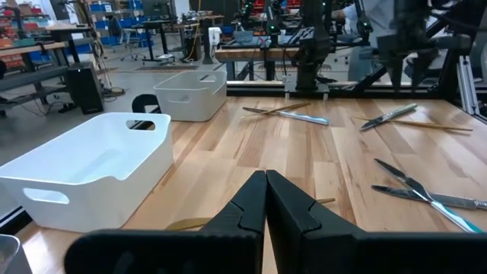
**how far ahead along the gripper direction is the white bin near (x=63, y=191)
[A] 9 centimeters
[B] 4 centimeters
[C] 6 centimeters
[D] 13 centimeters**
D

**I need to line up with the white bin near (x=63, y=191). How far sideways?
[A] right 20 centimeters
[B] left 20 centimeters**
B

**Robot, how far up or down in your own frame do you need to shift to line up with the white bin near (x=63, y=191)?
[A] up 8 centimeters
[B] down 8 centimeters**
B

